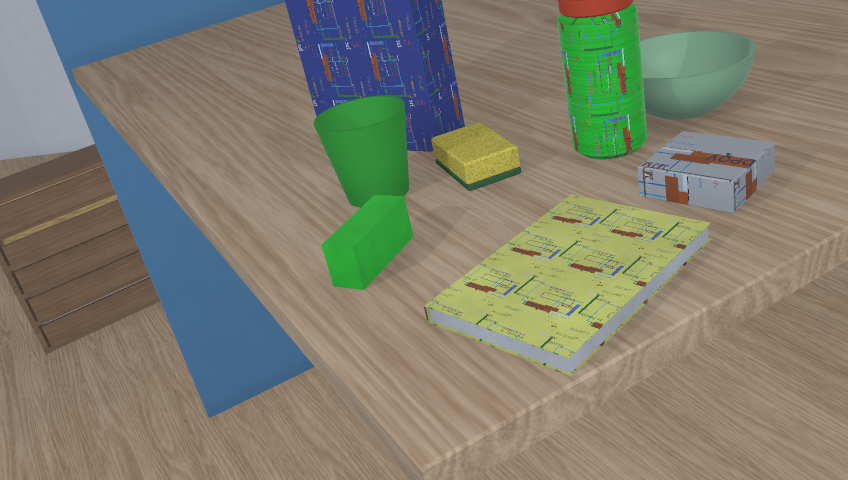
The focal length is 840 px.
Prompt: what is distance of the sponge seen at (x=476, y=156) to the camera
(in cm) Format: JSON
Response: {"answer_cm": 77.8}

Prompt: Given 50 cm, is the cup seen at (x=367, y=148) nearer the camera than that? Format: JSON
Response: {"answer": false}

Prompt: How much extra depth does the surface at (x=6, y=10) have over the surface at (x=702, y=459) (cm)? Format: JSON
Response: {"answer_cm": 213.1}

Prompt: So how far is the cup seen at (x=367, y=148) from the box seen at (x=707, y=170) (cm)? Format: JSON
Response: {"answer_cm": 29.1}

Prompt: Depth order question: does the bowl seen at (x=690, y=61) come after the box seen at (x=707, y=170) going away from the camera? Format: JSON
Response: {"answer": true}

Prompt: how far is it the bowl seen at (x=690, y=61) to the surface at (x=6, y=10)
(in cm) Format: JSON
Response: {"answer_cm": 362.8}

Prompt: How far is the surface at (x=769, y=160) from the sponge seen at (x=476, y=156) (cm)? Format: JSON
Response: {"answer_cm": 25.2}

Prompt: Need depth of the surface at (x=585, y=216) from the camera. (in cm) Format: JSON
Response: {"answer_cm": 66.7}

